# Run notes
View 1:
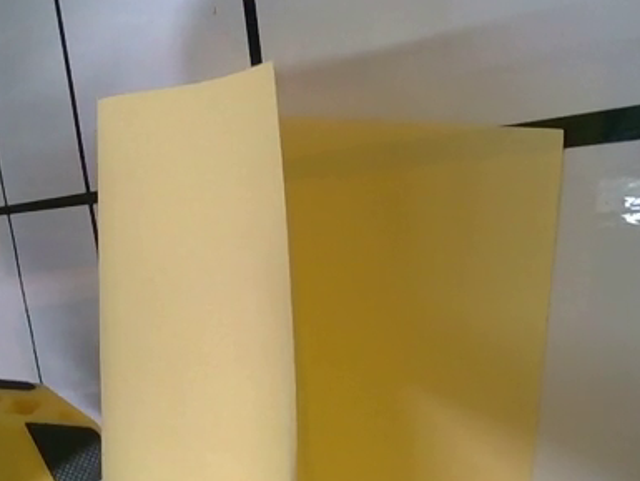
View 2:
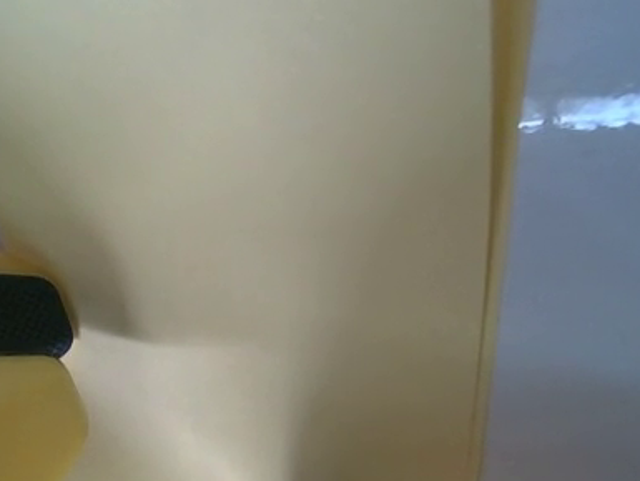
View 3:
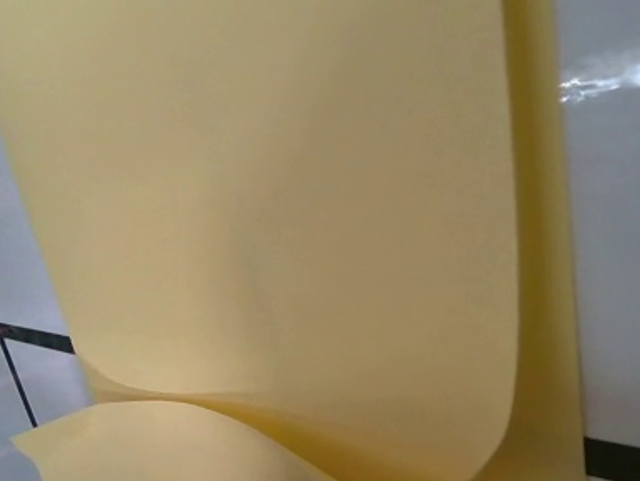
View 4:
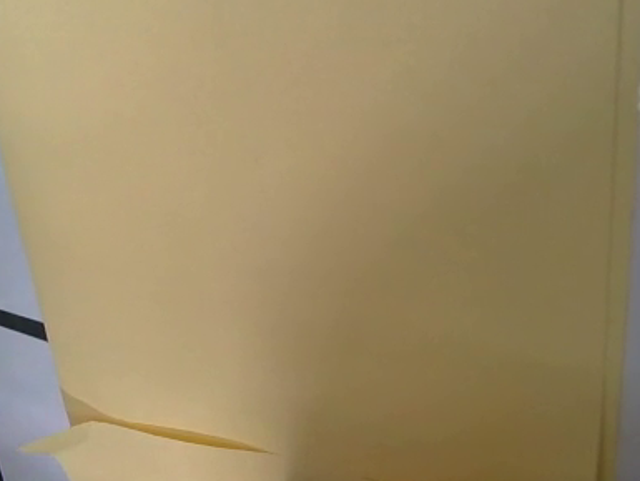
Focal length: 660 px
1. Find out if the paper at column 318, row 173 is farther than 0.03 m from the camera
Yes
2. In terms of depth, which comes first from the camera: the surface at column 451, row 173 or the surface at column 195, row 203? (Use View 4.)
That would be the surface at column 451, row 173.
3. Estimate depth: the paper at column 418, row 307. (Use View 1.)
The depth is 0.111 m.
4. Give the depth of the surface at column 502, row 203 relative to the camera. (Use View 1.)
Maybe 0.095 m.
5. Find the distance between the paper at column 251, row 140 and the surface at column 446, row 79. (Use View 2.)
The distance is about 0.026 m.
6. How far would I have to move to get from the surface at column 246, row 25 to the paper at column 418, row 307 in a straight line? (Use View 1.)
Roughly 0.066 m.
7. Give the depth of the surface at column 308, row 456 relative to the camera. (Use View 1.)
Maybe 0.139 m.
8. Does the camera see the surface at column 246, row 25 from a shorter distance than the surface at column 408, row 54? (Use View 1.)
No
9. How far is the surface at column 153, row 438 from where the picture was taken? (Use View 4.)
0.107 m, roughly.
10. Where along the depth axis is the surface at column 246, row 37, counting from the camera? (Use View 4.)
The depth is 0.075 m.
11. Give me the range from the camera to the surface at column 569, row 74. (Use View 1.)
It's roughly 0.086 m from the lens.
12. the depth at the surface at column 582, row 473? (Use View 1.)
Roughly 0.091 m.
